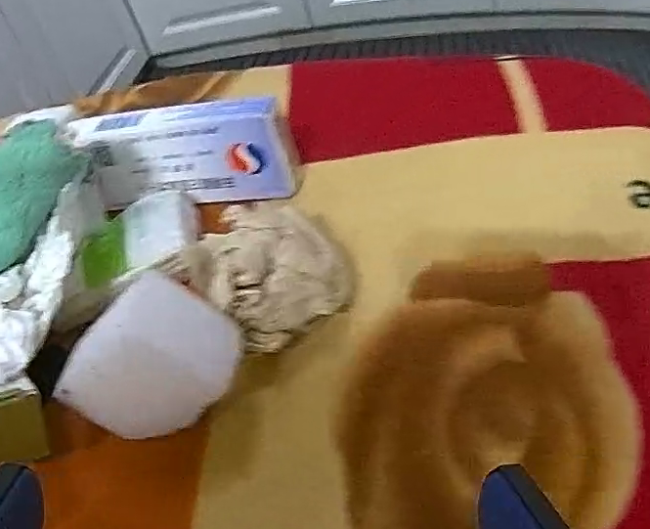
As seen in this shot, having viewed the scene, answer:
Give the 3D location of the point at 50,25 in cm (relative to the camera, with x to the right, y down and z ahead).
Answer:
(-56.7, -52.2, 112.2)

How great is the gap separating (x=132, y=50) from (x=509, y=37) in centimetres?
95.6

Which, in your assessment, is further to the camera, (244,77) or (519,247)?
(244,77)

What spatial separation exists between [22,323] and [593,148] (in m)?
0.265

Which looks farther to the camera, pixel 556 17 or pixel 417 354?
pixel 556 17

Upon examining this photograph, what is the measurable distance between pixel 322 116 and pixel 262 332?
0.158 meters

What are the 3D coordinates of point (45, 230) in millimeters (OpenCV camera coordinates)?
(-119, -16, 240)

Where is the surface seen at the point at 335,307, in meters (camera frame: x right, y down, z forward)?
(0.004, 0.016, 0.221)

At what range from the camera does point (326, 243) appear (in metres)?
0.231

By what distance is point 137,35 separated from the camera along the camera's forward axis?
1485 millimetres

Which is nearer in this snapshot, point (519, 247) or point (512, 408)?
point (512, 408)

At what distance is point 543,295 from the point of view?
221 millimetres

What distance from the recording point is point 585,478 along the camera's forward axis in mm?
171

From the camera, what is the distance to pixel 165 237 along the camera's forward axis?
25.5 cm

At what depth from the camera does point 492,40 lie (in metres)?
1.348

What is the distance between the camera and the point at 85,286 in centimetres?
25.0

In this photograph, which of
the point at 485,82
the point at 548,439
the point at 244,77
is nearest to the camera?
the point at 548,439

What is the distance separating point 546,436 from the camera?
0.184 meters

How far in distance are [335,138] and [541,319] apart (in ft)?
0.489

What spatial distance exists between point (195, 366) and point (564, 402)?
0.405 ft

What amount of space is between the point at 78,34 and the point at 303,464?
1.311m

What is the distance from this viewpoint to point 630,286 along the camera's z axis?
215 mm

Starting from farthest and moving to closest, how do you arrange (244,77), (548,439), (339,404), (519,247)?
(244,77) → (519,247) → (339,404) → (548,439)
